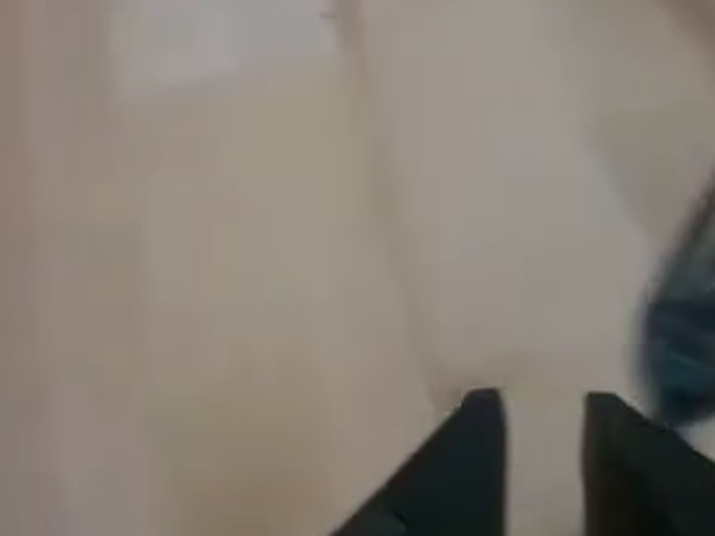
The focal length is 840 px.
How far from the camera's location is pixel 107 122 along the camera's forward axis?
17.0 cm

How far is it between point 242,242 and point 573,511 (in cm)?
7.3

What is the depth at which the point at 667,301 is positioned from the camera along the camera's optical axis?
0.452 ft

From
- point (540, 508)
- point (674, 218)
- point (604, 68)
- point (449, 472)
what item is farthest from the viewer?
point (604, 68)

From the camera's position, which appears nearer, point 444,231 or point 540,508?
point 540,508

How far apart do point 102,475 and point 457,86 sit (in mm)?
97

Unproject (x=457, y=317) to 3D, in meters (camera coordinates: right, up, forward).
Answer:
(0.017, -0.008, 0.142)

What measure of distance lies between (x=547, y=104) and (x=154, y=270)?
0.081 m

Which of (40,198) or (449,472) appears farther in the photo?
(40,198)

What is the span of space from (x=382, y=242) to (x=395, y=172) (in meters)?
0.016

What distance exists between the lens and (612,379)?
133mm

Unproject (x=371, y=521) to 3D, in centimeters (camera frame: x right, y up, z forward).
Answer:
(0.1, -2.1, 6.9)

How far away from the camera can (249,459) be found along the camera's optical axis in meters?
0.132

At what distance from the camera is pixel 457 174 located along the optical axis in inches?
6.19

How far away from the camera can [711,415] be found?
0.419 ft

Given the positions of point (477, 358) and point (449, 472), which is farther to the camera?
point (477, 358)

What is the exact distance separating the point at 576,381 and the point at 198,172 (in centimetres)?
8.0

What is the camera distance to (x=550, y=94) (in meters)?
0.166

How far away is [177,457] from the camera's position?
0.134m

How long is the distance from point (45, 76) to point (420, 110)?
0.249 feet

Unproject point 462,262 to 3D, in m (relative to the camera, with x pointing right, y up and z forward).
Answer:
(0.019, 0.001, 0.147)

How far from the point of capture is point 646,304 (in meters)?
0.139

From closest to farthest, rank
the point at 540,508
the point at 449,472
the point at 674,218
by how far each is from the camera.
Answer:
1. the point at 449,472
2. the point at 540,508
3. the point at 674,218
